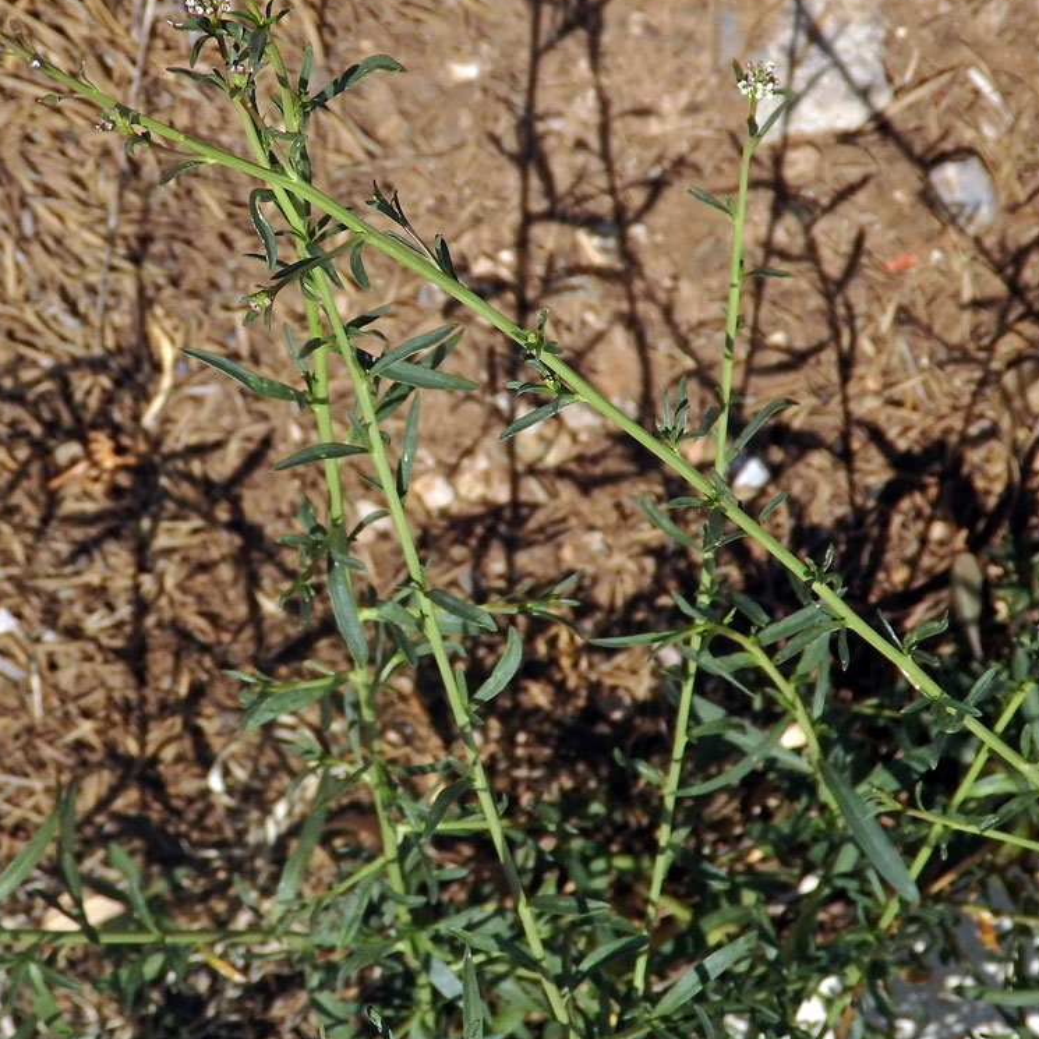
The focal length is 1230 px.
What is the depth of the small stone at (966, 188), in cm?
285.2
